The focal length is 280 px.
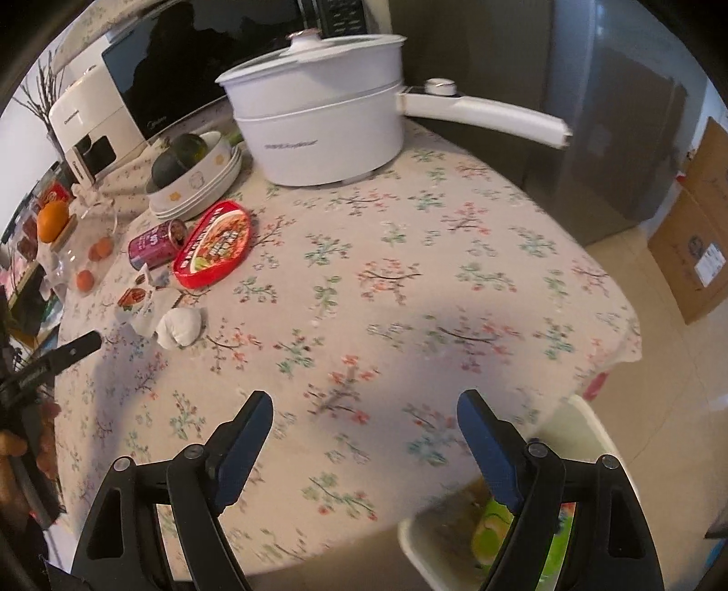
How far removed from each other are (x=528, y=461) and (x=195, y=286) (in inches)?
12.28

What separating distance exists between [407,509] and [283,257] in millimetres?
254

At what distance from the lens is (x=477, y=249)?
0.253 m

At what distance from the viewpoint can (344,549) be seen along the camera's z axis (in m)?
0.150

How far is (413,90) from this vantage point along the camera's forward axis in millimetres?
249

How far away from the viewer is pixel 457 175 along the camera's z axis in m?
0.314

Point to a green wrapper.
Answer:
(489, 529)

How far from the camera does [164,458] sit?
0.623ft

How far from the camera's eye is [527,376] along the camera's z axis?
19.0cm

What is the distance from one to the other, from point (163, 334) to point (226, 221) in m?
0.148

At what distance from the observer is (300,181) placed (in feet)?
1.021

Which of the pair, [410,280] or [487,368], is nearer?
[487,368]

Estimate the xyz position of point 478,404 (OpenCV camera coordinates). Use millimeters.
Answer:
(43, 32, 97)

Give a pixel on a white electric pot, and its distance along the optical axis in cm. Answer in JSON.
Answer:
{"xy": [318, 131], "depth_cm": 24.6}

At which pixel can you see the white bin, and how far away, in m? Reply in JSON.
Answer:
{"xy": [586, 433], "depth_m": 0.209}

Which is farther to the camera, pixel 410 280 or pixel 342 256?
pixel 342 256

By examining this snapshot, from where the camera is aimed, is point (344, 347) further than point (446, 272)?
No

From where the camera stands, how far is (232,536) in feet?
0.509

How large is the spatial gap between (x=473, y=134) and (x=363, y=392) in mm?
559

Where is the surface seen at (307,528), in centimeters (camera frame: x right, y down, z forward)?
(-4.2, 15.0, 15.8)
